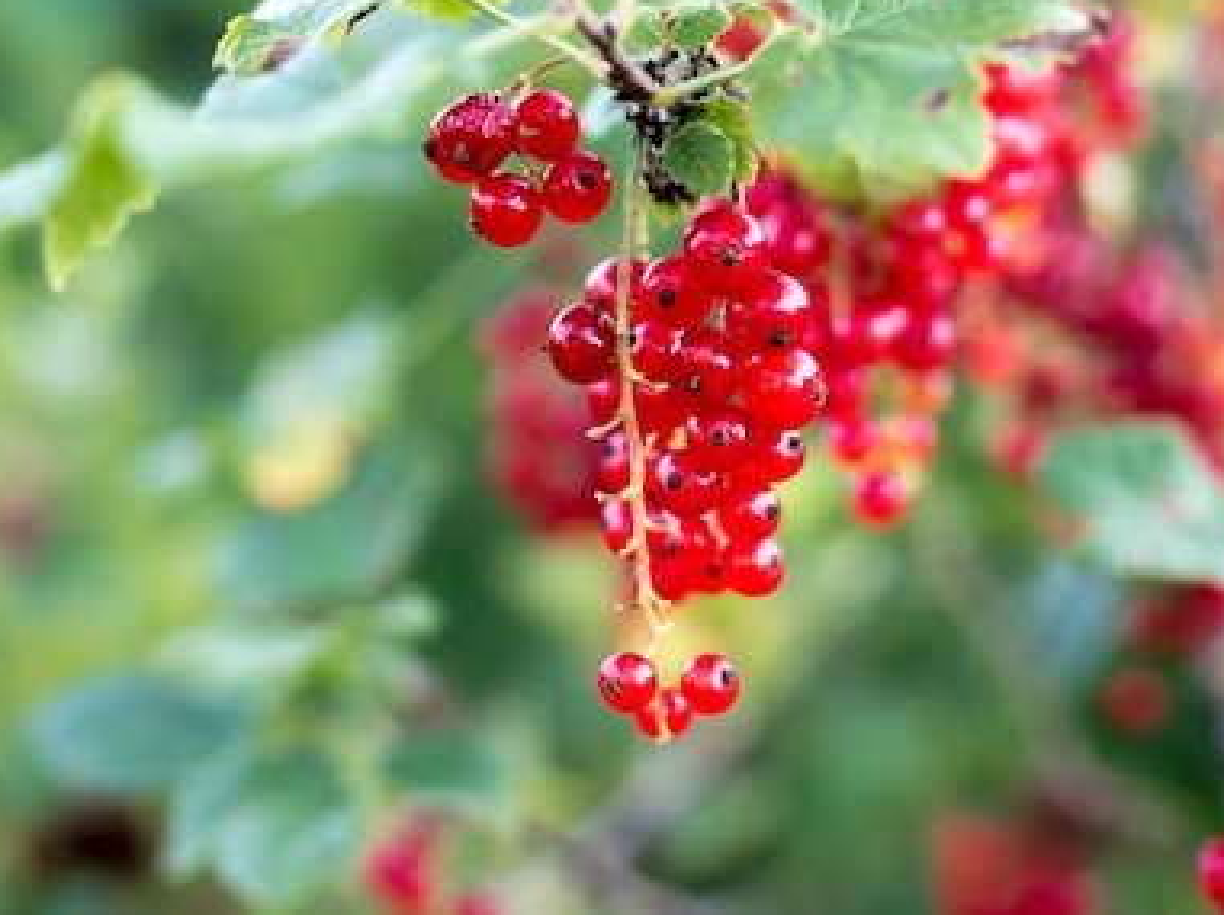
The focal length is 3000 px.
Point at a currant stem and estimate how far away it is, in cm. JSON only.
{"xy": [631, 415], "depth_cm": 36.4}
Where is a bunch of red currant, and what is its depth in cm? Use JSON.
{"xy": [538, 149], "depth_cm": 37.8}
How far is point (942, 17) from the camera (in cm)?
36.7
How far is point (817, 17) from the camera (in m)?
0.372
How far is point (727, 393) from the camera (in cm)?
37.4
